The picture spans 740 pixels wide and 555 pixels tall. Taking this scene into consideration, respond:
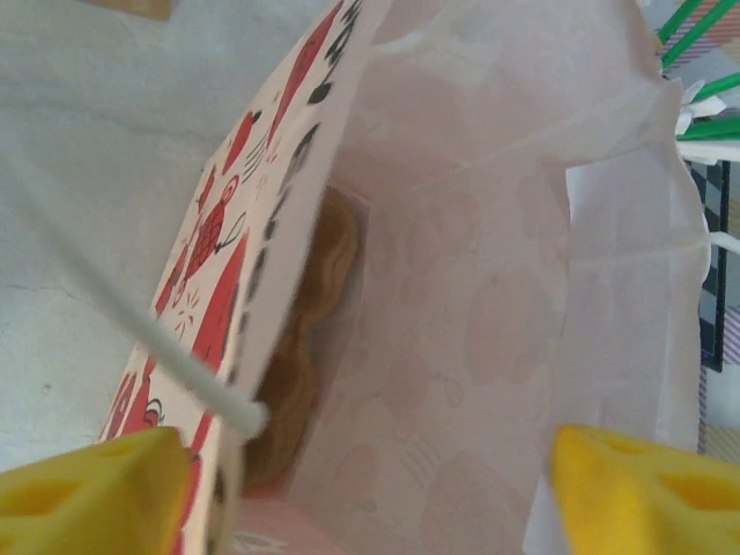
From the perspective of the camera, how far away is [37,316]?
0.271 meters

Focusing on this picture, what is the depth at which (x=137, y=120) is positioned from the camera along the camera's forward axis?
31.2 cm

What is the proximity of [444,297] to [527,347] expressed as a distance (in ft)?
0.195

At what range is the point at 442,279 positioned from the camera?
0.801 ft

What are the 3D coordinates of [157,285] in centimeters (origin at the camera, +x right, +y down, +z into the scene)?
(-13.8, 0.4, 30.5)

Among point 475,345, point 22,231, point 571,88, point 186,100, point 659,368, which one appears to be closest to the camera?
point 659,368

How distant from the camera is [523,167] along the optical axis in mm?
211

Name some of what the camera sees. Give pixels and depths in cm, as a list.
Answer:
- paper bag (463, 290): 22.8 cm

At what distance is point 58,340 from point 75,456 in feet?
0.792

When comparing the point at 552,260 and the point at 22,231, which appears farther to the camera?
the point at 22,231

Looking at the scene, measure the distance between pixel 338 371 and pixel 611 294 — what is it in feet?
0.604

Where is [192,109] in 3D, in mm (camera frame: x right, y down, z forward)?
(-125, -124, 331)

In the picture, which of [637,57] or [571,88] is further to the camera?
[571,88]

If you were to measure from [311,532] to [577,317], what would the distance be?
0.597 feet

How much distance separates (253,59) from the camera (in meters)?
0.359

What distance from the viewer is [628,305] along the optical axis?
0.526 feet

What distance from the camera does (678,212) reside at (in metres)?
0.154

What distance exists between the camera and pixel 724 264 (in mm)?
626
